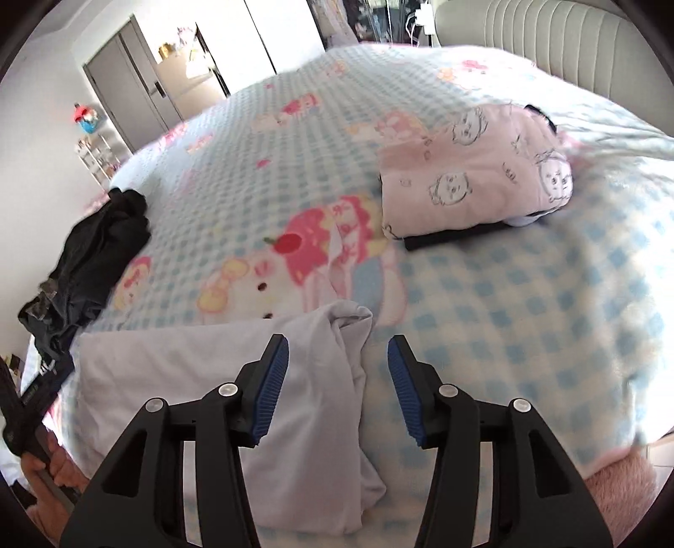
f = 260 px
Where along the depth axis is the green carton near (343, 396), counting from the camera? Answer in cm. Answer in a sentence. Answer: I'd need a view that shows the green carton, and this one doesn't.
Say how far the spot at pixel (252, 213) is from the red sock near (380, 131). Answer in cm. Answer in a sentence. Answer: I can't see the red sock here.
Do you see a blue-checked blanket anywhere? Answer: yes
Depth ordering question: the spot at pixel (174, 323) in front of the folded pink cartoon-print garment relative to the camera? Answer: no
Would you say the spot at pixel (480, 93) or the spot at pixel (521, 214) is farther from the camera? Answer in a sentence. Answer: The spot at pixel (480, 93) is farther.
